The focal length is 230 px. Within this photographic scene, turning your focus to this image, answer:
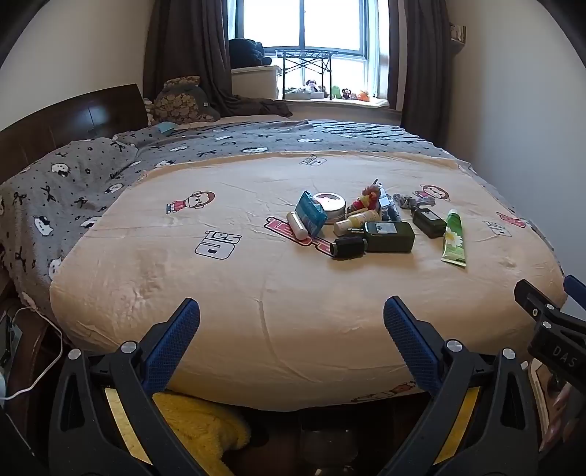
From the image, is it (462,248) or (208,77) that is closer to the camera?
(462,248)

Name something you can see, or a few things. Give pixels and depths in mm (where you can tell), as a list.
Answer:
- window (304, 25)
- tan cartoon-print sheet (227, 278): 288 mm
- dark headboard (73, 117)
- grey patterned blanket (95, 172)
- yellow fleece (198, 428)

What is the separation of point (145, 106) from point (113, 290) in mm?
1731

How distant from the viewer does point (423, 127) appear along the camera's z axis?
1450 millimetres

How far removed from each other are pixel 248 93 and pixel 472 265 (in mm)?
1847

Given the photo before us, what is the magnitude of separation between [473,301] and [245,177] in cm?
56.4

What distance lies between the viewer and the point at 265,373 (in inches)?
8.91

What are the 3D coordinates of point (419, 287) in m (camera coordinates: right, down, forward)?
(0.168, 0.069, 0.264)

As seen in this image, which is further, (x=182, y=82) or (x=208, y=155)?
(x=182, y=82)

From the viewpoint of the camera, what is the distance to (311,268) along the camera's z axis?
303 mm

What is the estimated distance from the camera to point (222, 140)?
0.90 metres

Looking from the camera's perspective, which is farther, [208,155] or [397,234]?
[208,155]

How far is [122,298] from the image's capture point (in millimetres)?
257

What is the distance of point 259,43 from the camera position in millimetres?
1419

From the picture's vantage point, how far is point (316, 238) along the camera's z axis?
35.4cm

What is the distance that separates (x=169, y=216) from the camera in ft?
1.41

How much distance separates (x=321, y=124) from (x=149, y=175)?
99.5 centimetres

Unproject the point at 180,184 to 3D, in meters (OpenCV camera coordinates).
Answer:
(-0.319, -0.144, 0.565)
